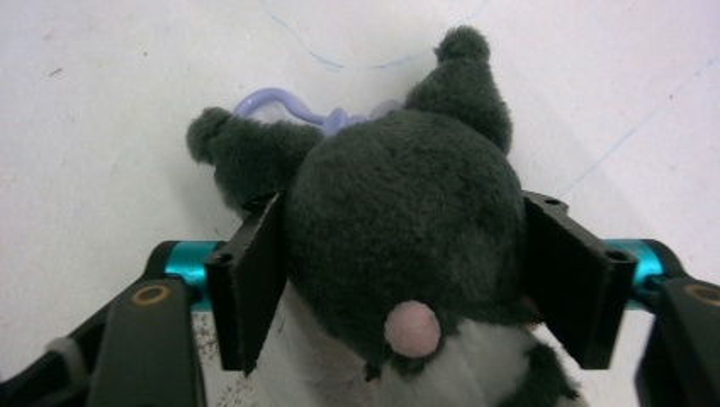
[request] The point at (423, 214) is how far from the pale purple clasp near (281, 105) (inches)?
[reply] Approx. 3.2 inches
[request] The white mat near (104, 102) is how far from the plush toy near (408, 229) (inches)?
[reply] Approx. 4.8 inches
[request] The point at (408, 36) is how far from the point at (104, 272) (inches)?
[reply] Approx. 5.2 inches
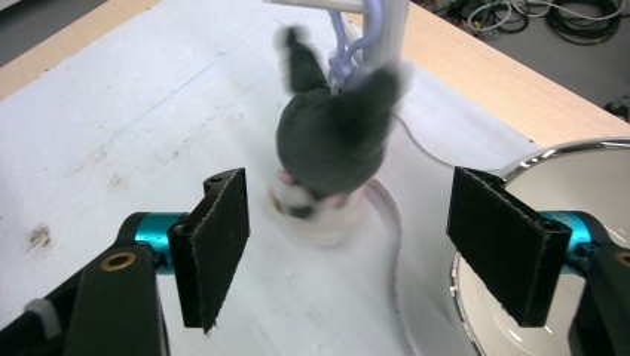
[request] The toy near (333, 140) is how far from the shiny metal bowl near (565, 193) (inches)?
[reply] Approx. 4.7 inches
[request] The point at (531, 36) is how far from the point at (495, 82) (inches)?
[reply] Approx. 40.9 inches
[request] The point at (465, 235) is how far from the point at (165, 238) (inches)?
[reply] Approx. 3.5 inches
